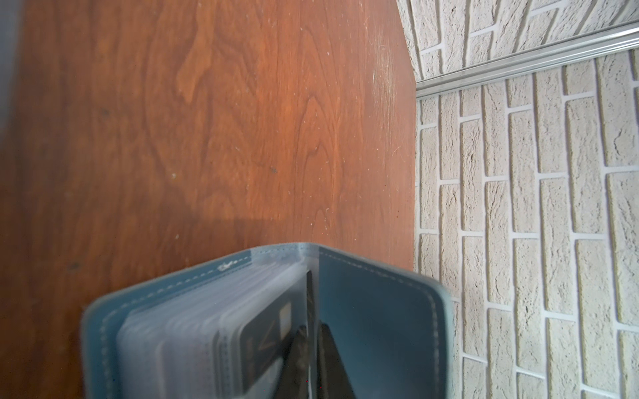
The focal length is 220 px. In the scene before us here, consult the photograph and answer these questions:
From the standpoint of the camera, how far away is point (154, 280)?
7.0 cm

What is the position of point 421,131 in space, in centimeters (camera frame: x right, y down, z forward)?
(29.8, -19.5, 61.7)

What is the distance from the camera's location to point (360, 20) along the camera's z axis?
0.791ft

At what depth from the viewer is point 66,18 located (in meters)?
0.058

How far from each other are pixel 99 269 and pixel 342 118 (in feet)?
0.608

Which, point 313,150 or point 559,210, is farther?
point 559,210

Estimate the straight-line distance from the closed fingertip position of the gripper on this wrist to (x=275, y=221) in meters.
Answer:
0.057

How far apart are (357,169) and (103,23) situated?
196 millimetres

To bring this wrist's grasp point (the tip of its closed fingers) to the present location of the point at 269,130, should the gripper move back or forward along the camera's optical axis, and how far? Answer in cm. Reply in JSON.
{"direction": "forward", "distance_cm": 2.7}

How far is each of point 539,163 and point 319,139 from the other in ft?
1.907

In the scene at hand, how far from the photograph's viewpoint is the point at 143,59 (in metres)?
0.072

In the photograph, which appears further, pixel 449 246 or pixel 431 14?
pixel 449 246

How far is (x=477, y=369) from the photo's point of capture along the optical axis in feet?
1.642

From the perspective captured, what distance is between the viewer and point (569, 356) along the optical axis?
1.417ft

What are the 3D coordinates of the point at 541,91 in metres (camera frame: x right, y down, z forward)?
(0.505, -0.241, 0.498)

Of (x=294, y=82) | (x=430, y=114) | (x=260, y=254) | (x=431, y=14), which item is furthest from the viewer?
(x=430, y=114)

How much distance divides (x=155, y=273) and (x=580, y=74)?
77.7 cm

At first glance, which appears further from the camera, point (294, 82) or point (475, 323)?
point (475, 323)

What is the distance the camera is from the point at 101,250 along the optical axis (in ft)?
0.206

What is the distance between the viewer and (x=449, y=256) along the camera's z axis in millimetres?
548

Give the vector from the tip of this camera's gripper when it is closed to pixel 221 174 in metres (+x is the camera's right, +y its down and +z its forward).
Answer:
(-0.038, -0.064, 0.002)

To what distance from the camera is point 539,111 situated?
49.5cm

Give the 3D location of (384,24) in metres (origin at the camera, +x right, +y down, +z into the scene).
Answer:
(0.102, -0.246, 0.324)

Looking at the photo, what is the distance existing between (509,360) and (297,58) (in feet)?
2.185

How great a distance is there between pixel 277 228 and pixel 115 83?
84 millimetres

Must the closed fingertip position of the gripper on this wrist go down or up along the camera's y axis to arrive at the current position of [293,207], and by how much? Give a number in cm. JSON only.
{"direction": "up", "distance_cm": 5.0}

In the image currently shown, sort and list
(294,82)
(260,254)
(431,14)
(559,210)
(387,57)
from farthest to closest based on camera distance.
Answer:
(559,210)
(431,14)
(387,57)
(294,82)
(260,254)
